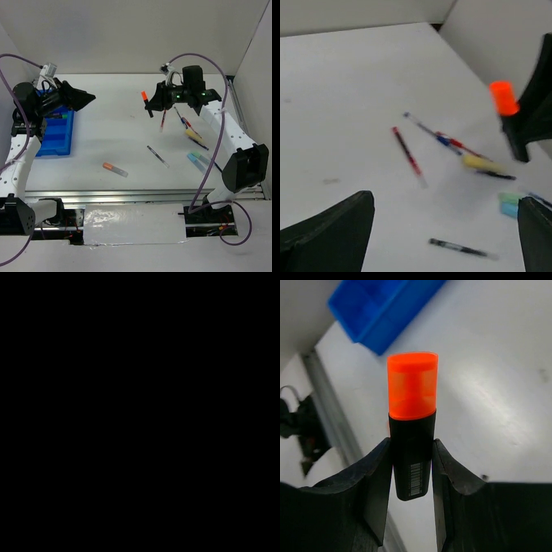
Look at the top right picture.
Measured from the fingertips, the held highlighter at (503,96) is 0.200 meters away.
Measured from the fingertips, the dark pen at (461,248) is 0.436 meters away.
